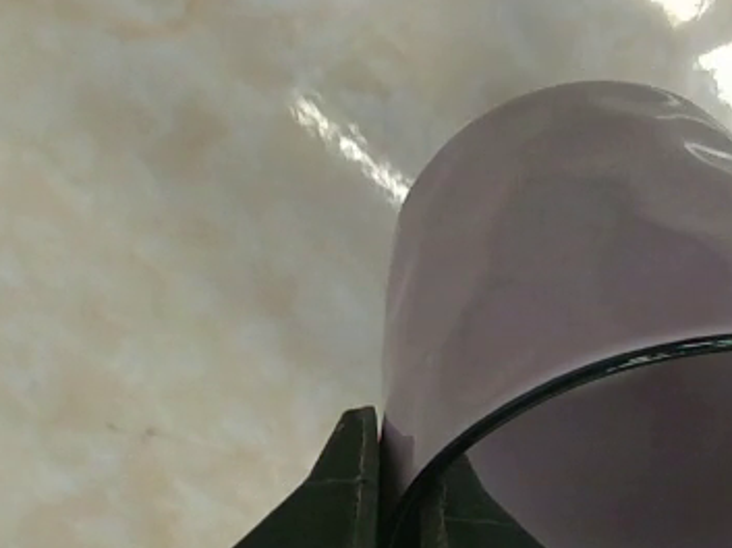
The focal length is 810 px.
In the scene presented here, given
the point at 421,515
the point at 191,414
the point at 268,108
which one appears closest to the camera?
the point at 421,515

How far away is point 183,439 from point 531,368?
238 mm

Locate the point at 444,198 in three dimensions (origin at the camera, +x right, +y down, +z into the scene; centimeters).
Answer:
(1.5, -1.4, 15.1)

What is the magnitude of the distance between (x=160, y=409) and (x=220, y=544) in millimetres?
71

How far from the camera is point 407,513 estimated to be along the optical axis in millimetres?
101

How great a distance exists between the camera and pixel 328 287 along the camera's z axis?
0.27 metres

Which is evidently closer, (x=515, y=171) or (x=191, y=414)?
(x=515, y=171)

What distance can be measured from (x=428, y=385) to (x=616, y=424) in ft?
0.20

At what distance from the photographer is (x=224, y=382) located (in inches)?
11.71

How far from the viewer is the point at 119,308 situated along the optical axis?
29.0 centimetres

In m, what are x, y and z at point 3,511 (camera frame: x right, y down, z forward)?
(-0.159, 0.104, 0.352)

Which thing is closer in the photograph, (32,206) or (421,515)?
(421,515)

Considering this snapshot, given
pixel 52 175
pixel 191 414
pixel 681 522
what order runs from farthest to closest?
1. pixel 191 414
2. pixel 52 175
3. pixel 681 522

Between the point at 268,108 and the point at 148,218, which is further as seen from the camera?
the point at 148,218

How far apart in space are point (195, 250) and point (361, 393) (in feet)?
0.25

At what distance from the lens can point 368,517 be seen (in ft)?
0.31

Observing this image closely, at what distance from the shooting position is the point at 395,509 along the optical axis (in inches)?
4.01

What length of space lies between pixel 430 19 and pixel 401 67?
1.5cm

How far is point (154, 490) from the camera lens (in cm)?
33.0

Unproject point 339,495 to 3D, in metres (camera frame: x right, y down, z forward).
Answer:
(-0.003, 0.028, 0.102)

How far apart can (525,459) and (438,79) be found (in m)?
0.12

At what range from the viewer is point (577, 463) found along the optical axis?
0.507 feet

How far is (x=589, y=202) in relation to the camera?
0.407 feet
